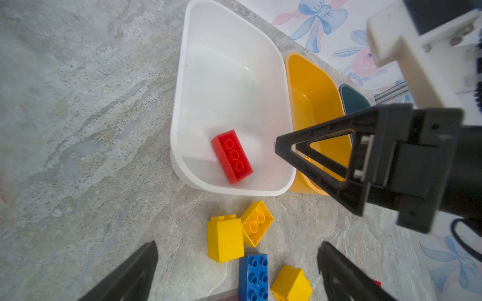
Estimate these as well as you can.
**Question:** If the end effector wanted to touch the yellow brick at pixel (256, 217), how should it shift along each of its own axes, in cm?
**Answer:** It's 2.8 centimetres to the right, 8.6 centimetres down and 10.6 centimetres forward.

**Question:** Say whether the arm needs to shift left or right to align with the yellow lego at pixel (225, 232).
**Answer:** Left, that's it.

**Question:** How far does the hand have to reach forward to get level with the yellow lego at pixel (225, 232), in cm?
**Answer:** Looks like 7.0 centimetres.

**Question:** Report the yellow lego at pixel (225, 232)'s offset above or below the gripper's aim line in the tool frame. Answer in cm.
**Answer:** The gripper's vertical error to the yellow lego at pixel (225, 232), expressed in its own frame, is 7.0 centimetres down.

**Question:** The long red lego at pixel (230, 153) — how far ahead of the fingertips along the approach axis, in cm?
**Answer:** Close to 14.5 centimetres.

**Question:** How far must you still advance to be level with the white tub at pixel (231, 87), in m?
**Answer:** Roughly 0.247 metres.

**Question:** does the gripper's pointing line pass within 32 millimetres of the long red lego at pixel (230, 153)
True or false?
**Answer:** true

